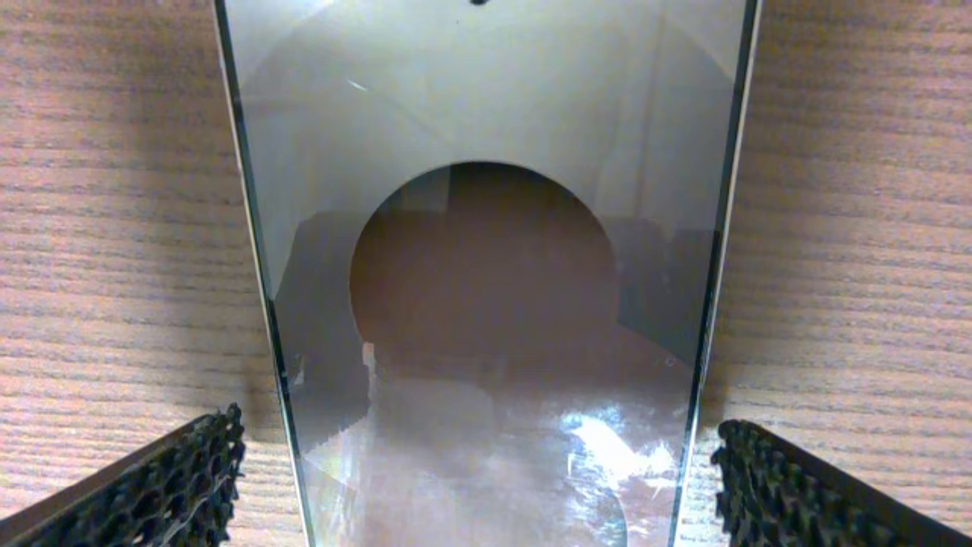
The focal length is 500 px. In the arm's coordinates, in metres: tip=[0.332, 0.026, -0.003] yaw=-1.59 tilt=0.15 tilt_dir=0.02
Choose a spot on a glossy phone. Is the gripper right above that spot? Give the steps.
Glossy phone: at (486, 228)
Where the gripper would land: (484, 435)
Gap right in the image: about 0.000 m
Gap up in the image: about 0.042 m
Image right, in the arm's axes = (cos(yaw), sin(yaw)) = (cos(-1.59), sin(-1.59)) = (-0.019, -1.000)
Image up, in the arm's axes = (-sin(yaw), cos(yaw)) = (1.000, -0.019)
Move = gap right * image right + gap up * image up = 0.000 * (-0.019, -1.000) + 0.042 * (1.000, -0.019) = (0.042, -0.001) m
Goal = tip + move = (0.332, 0.026) + (0.042, -0.001) = (0.374, 0.025) m
Length of the move = sqrt(0.042^2 + (-0.001)^2) = 0.042 m
Lined up (within 0.02 m)? 0.042 >= 0.02, so no
